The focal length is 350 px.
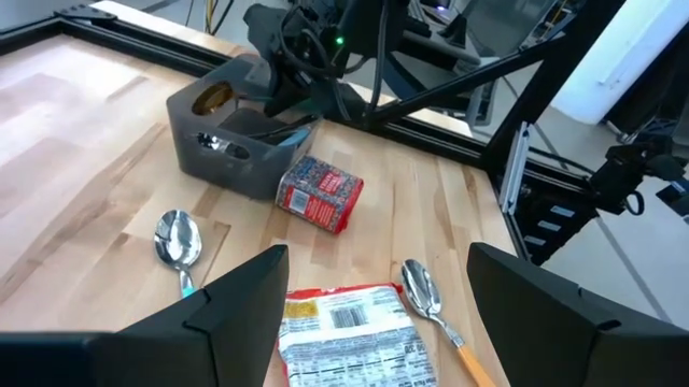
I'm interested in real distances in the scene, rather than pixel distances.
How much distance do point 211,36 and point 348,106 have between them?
0.440 m

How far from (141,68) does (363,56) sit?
38.0cm

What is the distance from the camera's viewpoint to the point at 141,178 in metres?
0.370

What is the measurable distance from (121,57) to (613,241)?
2.829 metres

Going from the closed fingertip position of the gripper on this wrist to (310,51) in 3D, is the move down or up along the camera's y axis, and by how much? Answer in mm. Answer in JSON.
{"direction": "up", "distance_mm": 169}

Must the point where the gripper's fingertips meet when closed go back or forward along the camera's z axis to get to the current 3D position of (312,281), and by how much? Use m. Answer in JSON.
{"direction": "forward", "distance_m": 0.232}

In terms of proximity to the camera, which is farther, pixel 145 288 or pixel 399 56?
pixel 399 56

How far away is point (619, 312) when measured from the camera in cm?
6.4

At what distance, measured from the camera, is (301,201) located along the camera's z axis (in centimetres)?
38.0

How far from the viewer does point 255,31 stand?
1.174 ft

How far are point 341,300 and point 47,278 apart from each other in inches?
9.11

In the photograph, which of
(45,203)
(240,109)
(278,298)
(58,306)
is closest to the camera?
(278,298)

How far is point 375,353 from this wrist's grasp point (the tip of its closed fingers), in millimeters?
196

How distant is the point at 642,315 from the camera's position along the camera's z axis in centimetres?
6.3

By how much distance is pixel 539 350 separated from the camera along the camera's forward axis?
2.87 inches

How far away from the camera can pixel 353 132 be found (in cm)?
58.1

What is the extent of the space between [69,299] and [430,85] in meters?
0.888

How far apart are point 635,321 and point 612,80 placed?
4603 millimetres

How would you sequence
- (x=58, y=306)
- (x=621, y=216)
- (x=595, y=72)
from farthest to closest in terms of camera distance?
(x=595, y=72) → (x=621, y=216) → (x=58, y=306)

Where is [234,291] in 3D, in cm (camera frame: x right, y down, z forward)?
(-2.4, 2.0, 7.3)

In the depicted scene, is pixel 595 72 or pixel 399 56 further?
pixel 595 72

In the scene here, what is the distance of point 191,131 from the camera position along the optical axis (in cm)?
35.8

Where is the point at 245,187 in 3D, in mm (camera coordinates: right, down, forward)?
(-111, -10, 381)

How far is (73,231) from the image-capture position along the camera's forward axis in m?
0.302

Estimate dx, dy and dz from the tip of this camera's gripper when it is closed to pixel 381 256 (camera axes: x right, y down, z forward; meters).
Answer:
(0.028, 0.049, 0.285)

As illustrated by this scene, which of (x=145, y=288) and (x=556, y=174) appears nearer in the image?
(x=145, y=288)

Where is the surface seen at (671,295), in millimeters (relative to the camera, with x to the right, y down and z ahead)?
(1938, 591, 2066)
